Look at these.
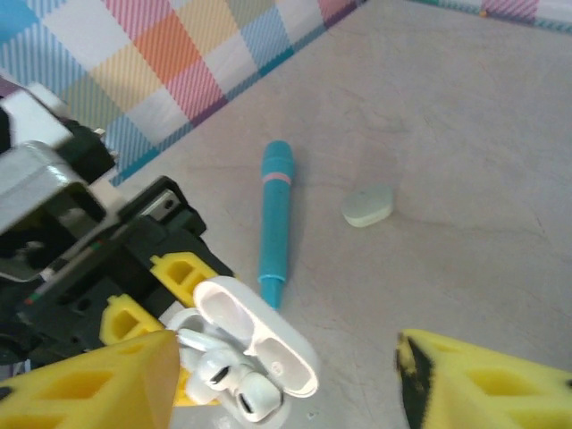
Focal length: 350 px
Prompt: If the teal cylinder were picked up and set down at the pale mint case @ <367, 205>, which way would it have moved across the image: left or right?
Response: right

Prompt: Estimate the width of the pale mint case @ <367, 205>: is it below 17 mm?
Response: No.

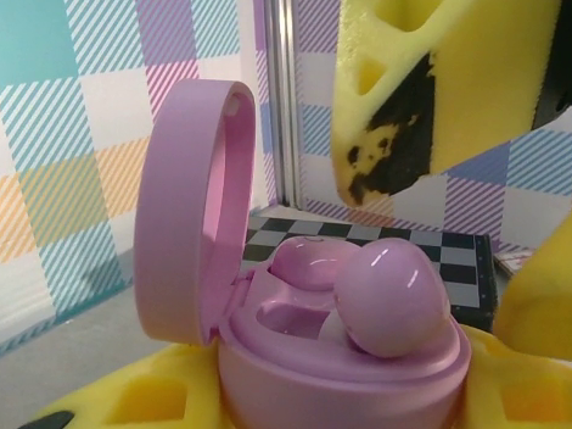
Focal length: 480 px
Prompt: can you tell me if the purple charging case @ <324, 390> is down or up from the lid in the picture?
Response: down

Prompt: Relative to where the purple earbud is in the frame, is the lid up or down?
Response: up

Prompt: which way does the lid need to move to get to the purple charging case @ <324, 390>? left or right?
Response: right

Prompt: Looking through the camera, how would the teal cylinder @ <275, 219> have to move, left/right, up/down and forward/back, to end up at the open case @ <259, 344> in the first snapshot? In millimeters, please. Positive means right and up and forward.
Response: (-1, -45, -287)

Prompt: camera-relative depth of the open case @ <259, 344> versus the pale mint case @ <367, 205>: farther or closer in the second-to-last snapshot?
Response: closer

